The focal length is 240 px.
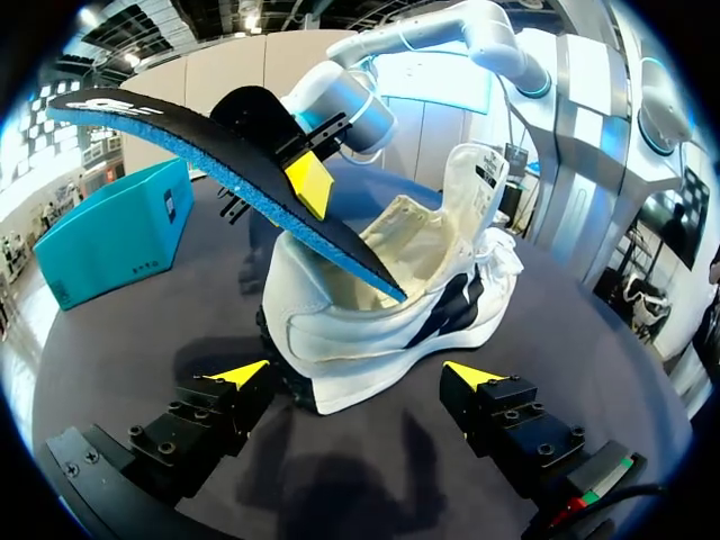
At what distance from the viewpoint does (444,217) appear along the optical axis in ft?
0.644

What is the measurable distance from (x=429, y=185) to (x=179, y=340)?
2928mm

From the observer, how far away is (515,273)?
7.84 inches

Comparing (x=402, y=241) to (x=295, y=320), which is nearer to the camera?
(x=295, y=320)

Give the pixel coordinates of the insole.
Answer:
(219, 152)

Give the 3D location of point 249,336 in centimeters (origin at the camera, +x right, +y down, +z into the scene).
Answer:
(-10.5, 5.9, 20.7)

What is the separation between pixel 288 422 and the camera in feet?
0.480

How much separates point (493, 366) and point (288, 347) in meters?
0.185

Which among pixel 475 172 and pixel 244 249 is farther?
pixel 244 249

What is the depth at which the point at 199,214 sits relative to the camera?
0.447m

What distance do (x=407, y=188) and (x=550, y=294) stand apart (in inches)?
18.18

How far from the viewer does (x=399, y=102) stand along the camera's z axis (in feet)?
6.227

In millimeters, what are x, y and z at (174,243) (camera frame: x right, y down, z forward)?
(-316, -56, 319)

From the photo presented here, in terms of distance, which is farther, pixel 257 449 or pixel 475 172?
pixel 475 172

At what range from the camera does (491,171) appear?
5.98 inches

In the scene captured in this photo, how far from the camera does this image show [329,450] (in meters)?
0.132

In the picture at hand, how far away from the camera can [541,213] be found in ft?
2.032

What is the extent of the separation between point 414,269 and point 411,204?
0.056 meters
